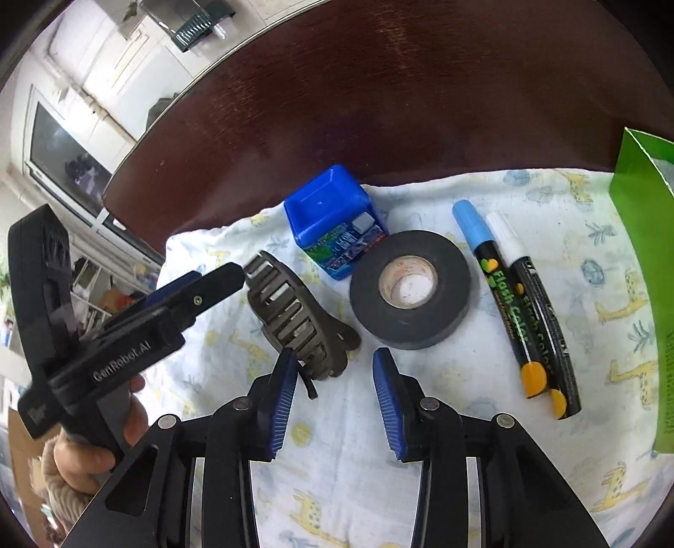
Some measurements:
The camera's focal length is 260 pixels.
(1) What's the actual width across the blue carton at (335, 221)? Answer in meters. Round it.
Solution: about 0.05 m
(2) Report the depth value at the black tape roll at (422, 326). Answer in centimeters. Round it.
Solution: about 13 cm
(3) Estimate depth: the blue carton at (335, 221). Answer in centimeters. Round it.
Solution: about 15 cm
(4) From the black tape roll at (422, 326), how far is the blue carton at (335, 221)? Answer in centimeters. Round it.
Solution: about 8 cm
